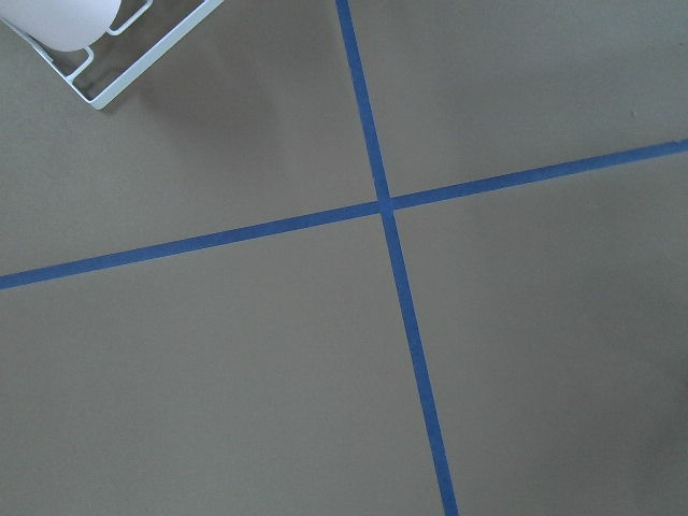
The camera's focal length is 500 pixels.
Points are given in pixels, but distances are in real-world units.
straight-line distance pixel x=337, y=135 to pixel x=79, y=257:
22 cm
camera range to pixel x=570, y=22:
40 cm
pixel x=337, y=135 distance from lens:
39 cm
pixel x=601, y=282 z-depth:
38 cm
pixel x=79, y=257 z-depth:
39 cm
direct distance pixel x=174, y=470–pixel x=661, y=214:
42 cm
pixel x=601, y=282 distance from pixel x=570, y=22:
21 cm
